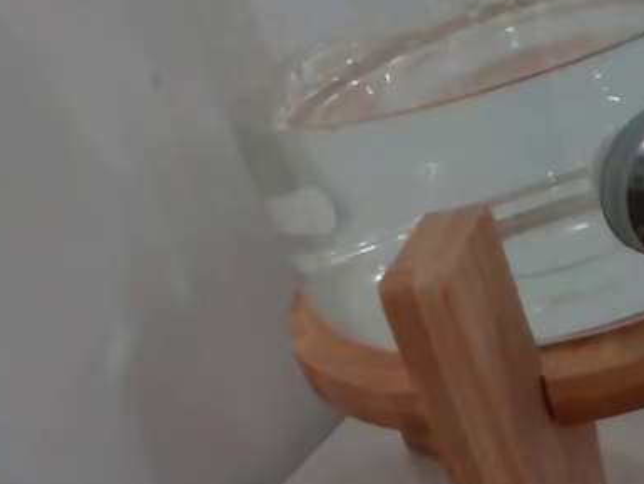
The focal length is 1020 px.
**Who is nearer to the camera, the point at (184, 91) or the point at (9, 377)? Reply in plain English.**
That's the point at (9, 377).

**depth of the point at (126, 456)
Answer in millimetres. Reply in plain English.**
Its depth is about 359 mm.

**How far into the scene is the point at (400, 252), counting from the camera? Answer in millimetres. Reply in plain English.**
193 mm.

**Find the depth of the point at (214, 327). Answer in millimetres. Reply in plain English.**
About 392 mm from the camera.

